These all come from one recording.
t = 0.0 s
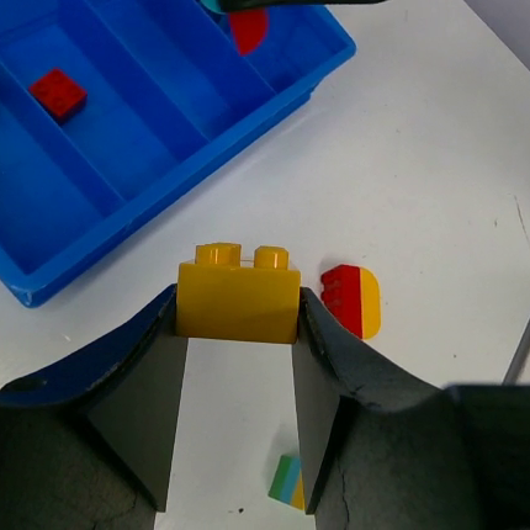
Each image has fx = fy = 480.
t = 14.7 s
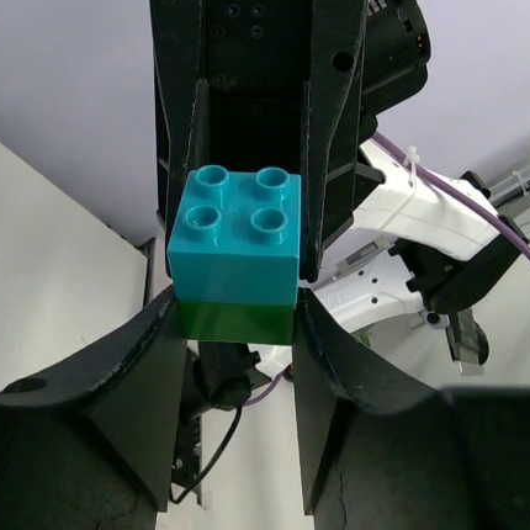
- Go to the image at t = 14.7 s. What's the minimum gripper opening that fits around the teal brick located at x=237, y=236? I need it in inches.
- 1.2 inches.
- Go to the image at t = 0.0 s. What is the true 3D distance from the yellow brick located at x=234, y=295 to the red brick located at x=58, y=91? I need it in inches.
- 12.5 inches.
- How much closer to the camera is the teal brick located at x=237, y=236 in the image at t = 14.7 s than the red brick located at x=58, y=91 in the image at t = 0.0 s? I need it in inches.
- 10.0 inches.
